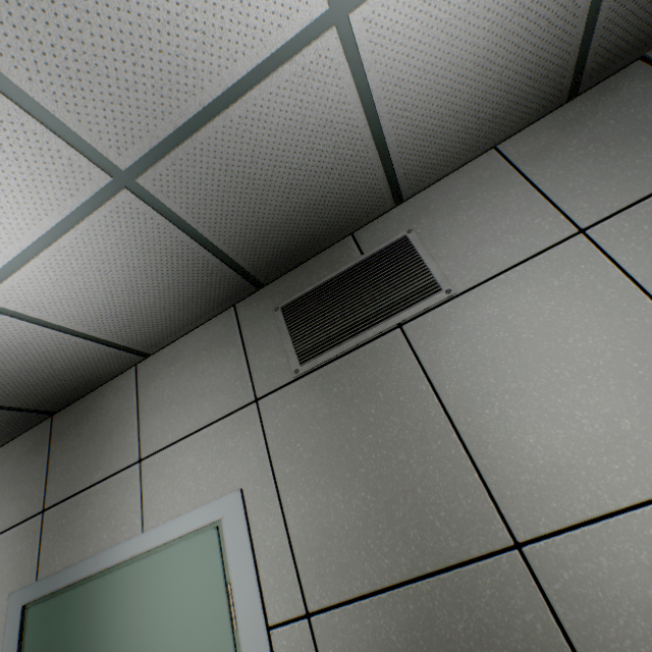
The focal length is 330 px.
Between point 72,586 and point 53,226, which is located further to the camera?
point 72,586

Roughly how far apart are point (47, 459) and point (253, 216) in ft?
8.07

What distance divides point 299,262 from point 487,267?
1.07 meters

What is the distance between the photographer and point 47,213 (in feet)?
4.35

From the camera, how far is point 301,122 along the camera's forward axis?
4.46ft

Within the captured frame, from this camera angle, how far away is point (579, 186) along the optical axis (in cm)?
157

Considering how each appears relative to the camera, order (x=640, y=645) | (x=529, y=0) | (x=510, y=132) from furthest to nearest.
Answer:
(x=510, y=132), (x=529, y=0), (x=640, y=645)

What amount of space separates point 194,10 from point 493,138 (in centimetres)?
151

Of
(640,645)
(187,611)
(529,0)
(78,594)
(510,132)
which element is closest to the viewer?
(640,645)

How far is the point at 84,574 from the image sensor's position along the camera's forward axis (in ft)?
6.31

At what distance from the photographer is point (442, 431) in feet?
4.72

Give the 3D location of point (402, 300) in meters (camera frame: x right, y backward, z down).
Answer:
(0.41, -1.72, -0.14)

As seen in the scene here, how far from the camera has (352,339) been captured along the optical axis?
69.2 inches

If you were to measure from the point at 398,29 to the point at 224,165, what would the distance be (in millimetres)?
836

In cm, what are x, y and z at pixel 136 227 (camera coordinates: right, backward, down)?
(-88, -150, -45)

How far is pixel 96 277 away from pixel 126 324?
430 millimetres

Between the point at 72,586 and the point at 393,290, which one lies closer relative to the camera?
the point at 393,290

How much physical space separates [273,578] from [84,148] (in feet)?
6.42

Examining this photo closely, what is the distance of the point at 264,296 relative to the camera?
84.3 inches

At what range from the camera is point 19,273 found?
1501 millimetres

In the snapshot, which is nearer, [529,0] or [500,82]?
[529,0]

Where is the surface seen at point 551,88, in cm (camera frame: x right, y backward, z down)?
(112, -162, -118)

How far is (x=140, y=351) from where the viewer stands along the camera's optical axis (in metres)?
2.30
